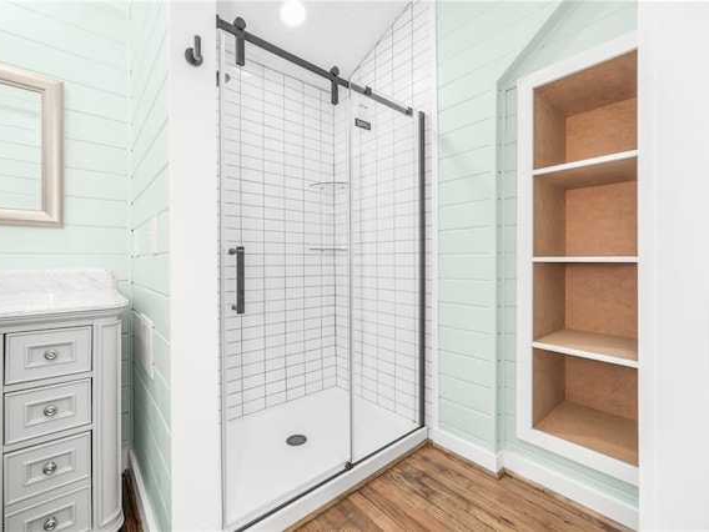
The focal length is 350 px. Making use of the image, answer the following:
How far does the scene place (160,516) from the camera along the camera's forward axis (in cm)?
122

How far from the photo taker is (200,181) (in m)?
1.10

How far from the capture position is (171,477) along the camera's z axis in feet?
3.48

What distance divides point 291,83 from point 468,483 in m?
2.70

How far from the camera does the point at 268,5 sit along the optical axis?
1.96m

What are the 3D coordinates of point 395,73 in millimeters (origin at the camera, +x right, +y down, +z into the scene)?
(259, -1251, 2267)

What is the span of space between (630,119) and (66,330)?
245 cm

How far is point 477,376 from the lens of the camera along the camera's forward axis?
1833 mm

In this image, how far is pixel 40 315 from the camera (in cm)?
112

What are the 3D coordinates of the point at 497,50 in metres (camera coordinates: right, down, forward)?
(0.69, -1.05, 1.72)

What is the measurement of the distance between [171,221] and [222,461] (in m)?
0.85

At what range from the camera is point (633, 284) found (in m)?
1.64

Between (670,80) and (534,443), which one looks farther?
(534,443)

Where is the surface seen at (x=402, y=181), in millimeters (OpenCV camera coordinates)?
(300, -532, 2211)

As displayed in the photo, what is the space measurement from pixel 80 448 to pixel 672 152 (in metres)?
2.12

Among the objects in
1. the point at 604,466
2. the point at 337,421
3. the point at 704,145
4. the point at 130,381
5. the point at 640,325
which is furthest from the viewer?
the point at 337,421

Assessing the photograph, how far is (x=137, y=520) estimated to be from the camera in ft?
4.77

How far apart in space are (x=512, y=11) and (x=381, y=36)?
0.97m

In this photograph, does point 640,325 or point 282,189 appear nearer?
point 640,325

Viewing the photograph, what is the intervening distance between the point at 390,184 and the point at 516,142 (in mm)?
800

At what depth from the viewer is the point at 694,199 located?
947 millimetres

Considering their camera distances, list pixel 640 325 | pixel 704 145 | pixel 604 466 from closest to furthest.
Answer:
pixel 704 145 → pixel 640 325 → pixel 604 466

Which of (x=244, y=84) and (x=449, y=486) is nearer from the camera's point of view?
(x=449, y=486)
